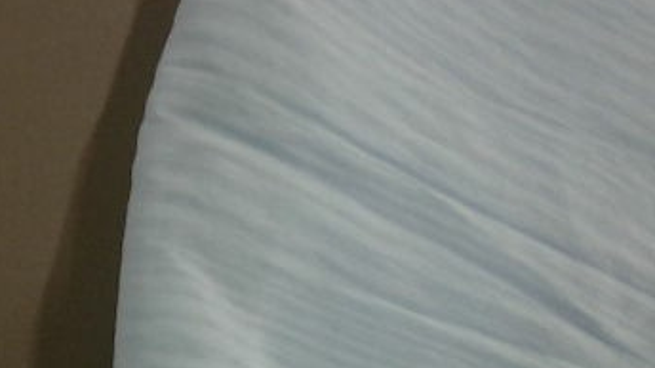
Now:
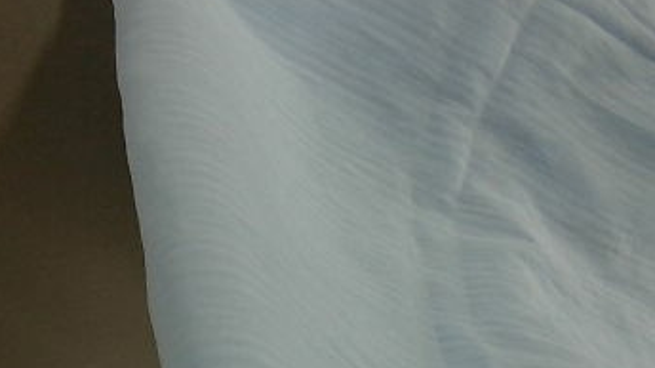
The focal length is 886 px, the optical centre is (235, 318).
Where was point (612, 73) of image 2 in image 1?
out of view
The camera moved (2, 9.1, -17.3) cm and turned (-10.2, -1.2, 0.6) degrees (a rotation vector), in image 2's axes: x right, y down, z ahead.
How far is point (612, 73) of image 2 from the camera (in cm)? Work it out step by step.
In image 1: out of view, so can't triangulate
Depth ≈ 41.5 cm
